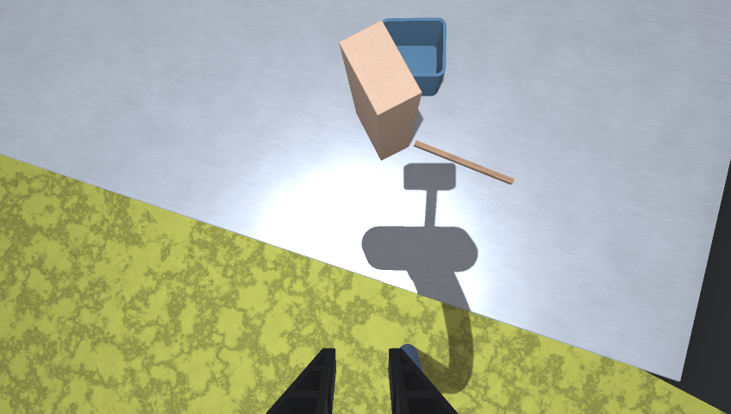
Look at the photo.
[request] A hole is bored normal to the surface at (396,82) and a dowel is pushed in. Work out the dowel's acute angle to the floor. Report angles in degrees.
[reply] 90
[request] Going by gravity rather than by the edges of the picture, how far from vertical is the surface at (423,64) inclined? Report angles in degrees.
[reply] 90
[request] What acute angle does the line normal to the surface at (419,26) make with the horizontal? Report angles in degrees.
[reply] 0
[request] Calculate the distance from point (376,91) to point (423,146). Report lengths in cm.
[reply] 21.1
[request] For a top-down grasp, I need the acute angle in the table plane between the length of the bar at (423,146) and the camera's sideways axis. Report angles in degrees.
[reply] 23
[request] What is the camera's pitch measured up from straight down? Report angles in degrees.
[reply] 7
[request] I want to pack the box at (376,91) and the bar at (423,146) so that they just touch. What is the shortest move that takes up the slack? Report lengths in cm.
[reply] 0.9
